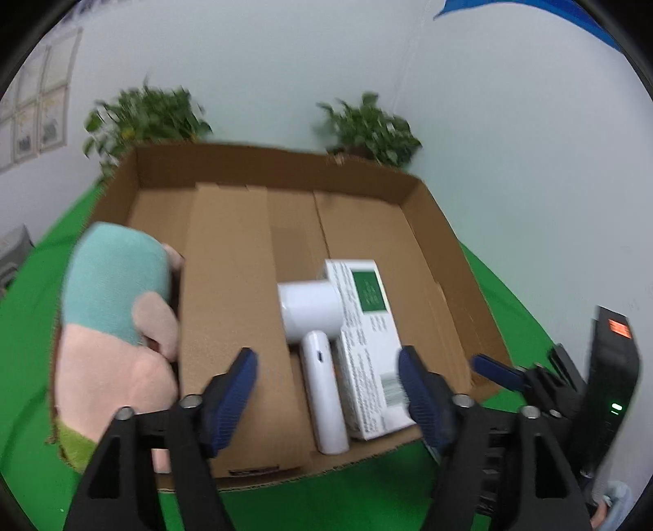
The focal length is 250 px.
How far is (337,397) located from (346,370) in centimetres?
2.8

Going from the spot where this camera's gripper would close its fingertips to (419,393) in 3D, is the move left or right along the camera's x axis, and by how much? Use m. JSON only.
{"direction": "right", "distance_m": 0.038}

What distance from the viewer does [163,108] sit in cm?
58.0

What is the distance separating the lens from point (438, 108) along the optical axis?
2.360 ft

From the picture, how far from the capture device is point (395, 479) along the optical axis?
0.590 feet

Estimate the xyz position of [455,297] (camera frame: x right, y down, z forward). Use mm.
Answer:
(186, 27, 322)

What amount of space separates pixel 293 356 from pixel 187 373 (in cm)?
11.1

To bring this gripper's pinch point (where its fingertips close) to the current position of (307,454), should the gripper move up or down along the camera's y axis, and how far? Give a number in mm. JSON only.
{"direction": "down", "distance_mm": 85}

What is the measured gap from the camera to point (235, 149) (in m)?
0.283

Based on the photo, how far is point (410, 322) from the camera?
0.303m

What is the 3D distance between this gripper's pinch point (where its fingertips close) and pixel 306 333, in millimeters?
86

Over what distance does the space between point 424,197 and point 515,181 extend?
43.8 cm

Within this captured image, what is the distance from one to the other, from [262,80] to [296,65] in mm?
153

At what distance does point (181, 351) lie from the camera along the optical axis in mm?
148

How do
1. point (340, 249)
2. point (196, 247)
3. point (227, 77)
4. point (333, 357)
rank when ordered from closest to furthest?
1. point (196, 247)
2. point (333, 357)
3. point (340, 249)
4. point (227, 77)

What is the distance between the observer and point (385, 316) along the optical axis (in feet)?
0.825

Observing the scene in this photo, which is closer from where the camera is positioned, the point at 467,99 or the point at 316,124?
the point at 467,99

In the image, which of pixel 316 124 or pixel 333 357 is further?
pixel 316 124

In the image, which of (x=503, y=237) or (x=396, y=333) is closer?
(x=396, y=333)

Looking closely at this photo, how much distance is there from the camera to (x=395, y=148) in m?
0.855

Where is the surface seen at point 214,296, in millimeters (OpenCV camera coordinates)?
(-85, 14, 179)

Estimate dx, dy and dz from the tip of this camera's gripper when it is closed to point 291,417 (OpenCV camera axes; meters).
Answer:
(-0.023, 0.061, 0.021)

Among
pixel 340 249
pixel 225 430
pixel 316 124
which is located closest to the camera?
pixel 225 430

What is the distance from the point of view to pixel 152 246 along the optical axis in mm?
158

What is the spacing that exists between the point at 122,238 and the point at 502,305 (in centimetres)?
67.9

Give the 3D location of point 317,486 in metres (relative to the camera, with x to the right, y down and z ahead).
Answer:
(-0.007, 0.185, 0.165)

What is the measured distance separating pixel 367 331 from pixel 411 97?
108.1 cm
